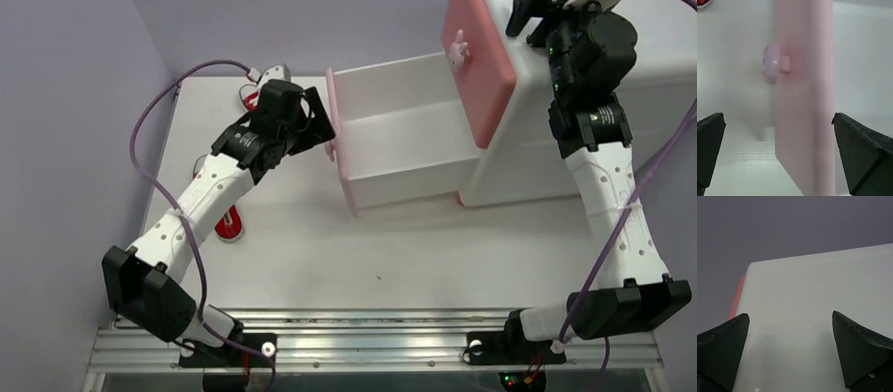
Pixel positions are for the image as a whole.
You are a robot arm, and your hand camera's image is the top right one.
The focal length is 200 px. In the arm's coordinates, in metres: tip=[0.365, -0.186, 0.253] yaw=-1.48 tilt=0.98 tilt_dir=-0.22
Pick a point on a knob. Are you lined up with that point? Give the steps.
Knob: pixel (772, 63)
Spot straight below the gripper: (730, 106)
Offset right in the picture ≈ 0.025 m
Offset up in the picture ≈ 0.055 m
Picture right, in the arm's axes = (cos(yaw), sin(yaw)) = (cos(-1.48), sin(-1.48)) = (0.091, -0.996)
Picture up, in the arm's axes = (-sin(yaw), cos(yaw)) = (0.996, 0.091)
Move = offset right × picture right + offset up × picture up = 0.025 × (0.091, -0.996) + 0.055 × (0.996, 0.091) = (0.057, -0.020) m
Goal = tip + move = (0.365, -0.186) + (0.057, -0.020) = (0.422, -0.206) m
Length of the move = √(0.057² + (-0.020)²) = 0.060 m
Lined up (within 0.02 m)? 0.060 ≥ 0.02, so no
